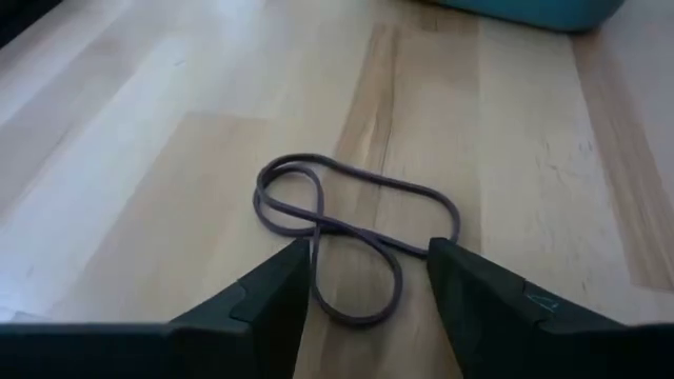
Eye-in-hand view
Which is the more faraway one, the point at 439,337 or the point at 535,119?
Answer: The point at 535,119 is further.
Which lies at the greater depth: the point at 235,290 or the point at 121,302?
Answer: The point at 121,302, by depth.
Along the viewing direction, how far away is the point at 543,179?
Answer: Maybe 4.9 inches.
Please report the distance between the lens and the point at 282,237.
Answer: The depth is 4.7 inches.
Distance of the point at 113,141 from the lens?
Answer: 5.9 inches or so.
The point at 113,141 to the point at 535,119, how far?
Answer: Roughly 7.2 inches in a straight line.
